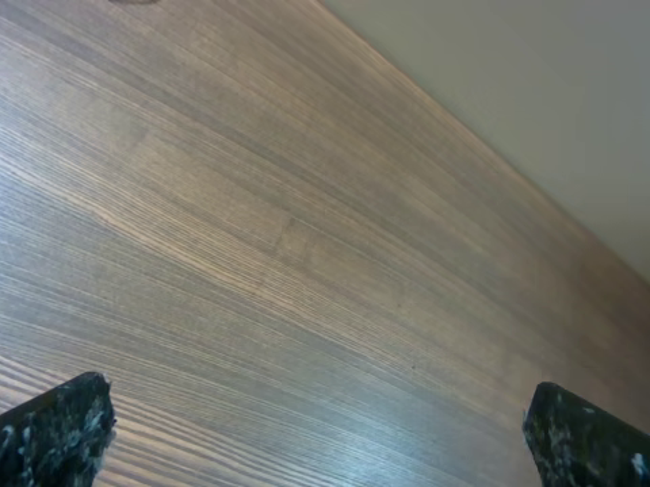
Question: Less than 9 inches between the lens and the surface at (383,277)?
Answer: No

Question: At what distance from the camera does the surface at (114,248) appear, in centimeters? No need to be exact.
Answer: About 37 centimeters

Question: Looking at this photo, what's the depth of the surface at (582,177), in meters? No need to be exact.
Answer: About 0.68 meters

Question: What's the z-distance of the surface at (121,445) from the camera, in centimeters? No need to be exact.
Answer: About 35 centimeters

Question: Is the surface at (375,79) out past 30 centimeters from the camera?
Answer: Yes

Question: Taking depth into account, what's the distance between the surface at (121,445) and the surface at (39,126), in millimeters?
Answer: About 271 millimeters

